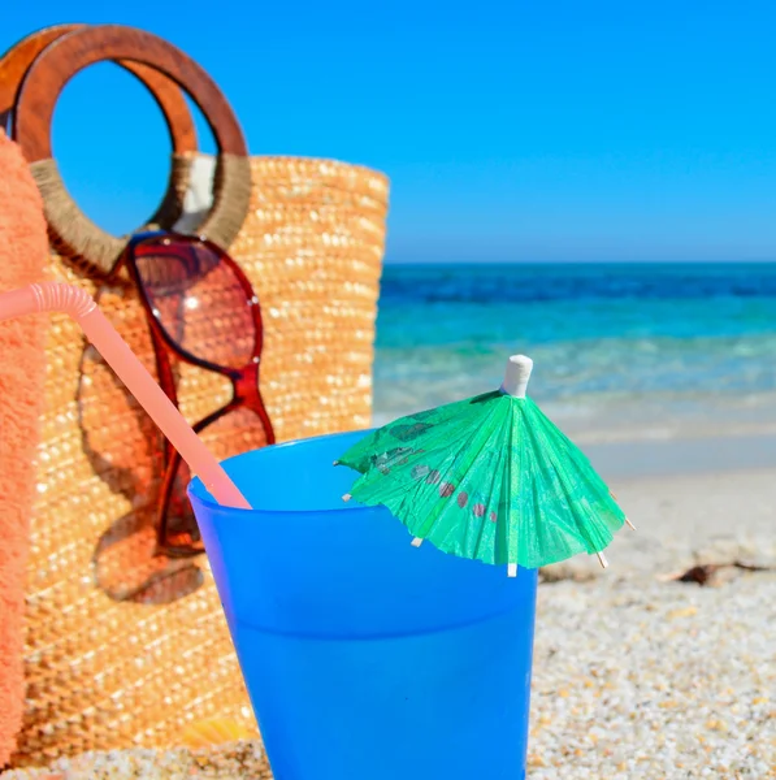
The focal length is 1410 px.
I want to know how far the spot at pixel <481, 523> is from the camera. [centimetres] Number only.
40.8

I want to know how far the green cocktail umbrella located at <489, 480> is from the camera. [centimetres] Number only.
41.5

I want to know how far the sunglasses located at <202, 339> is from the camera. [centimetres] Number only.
58.2

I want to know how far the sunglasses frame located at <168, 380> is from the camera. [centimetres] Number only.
56.2

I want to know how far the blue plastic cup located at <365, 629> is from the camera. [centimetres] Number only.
42.4

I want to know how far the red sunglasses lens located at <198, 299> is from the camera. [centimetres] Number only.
58.1

